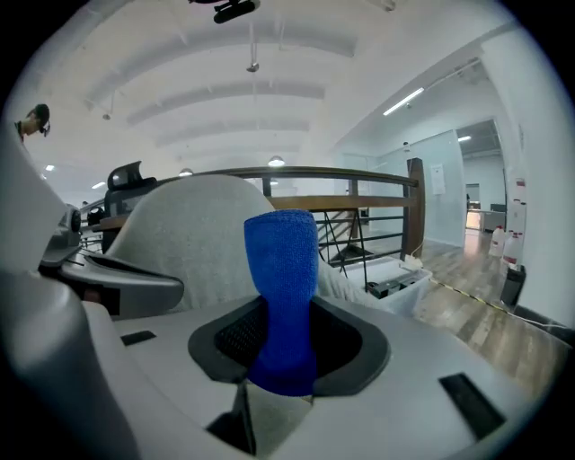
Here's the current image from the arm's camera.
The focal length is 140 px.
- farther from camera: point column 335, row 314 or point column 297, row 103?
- point column 297, row 103
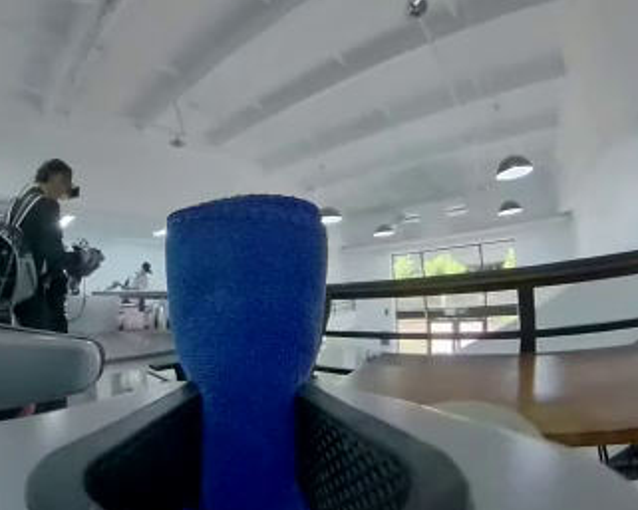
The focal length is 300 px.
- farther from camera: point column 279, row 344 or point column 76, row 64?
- point column 76, row 64
